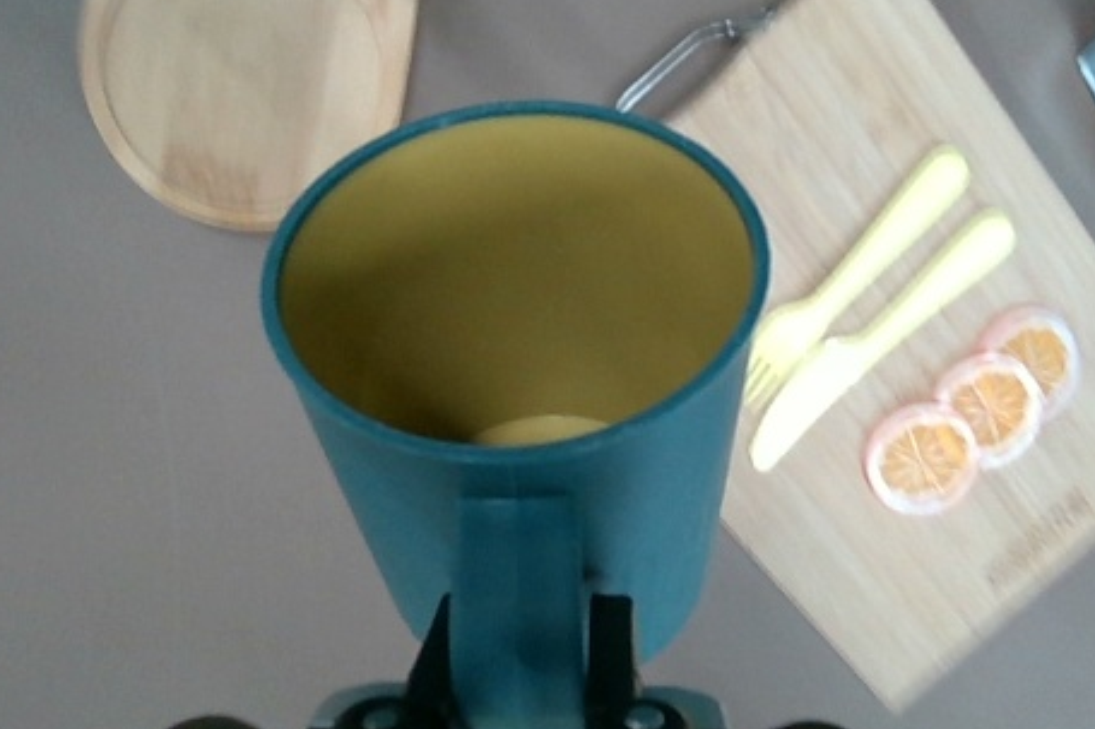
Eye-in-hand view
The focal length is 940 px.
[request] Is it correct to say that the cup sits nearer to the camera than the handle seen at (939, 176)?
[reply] yes
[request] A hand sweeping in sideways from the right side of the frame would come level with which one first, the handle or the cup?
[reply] the handle
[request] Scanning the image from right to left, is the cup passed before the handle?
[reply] no
